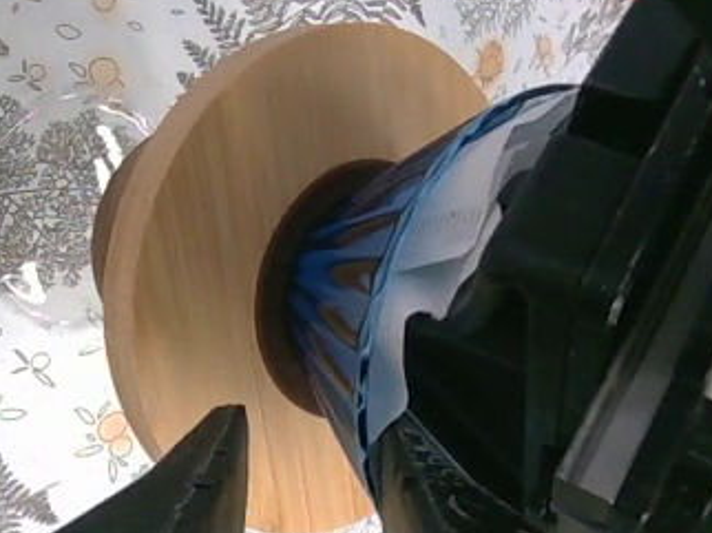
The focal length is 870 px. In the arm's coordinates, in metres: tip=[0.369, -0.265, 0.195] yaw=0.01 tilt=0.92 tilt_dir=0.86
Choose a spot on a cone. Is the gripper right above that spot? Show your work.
Cone: at (372, 293)
Going straight down, the gripper lands at: (190, 373)
Gap right in the picture ~ 0.006 m
Gap up in the picture ~ 0.024 m
Picture right, in the arm's axes = (cos(yaw), sin(yaw)) = (cos(0.01), sin(0.01)) = (1.000, 0.010)
Picture up, in the arm's axes = (-sin(yaw), cos(yaw)) = (-0.010, 1.000)
Move = gap right * picture right + gap up * picture up = 0.006 * (1.000, 0.010) + 0.024 * (-0.010, 1.000) = (0.006, 0.024) m
Target = tip + move = (0.369, -0.265) + (0.006, 0.024) = (0.375, -0.241) m
Length of the move = sqrt(0.006**2 + 0.024**2) = 0.025 m
Lined up (within 0.02 m)? 0.025 >= 0.02, so no
